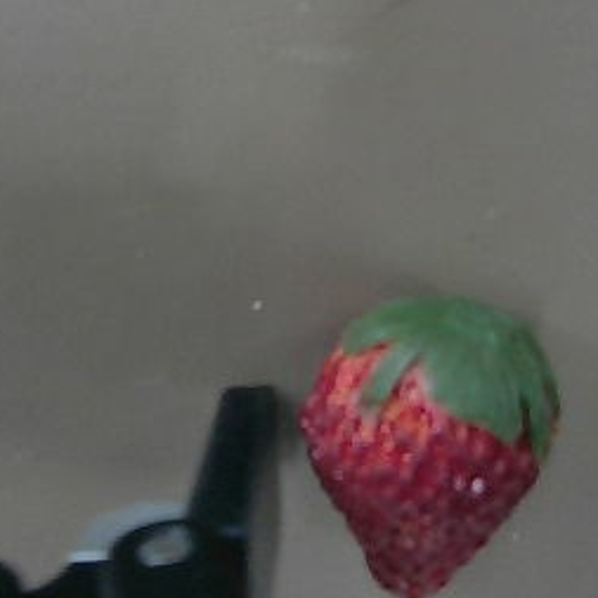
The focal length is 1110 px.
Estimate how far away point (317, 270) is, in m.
0.149
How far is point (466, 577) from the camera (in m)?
0.179
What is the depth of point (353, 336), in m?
0.140
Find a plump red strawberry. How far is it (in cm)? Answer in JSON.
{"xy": [426, 419], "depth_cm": 12.8}
